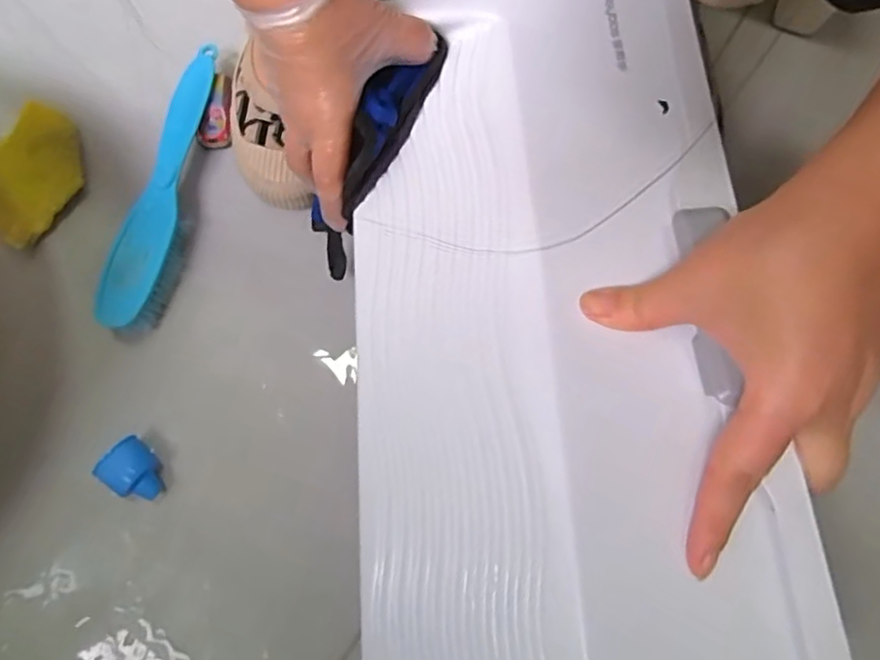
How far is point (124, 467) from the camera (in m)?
0.384
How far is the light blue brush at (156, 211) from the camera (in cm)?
46.4
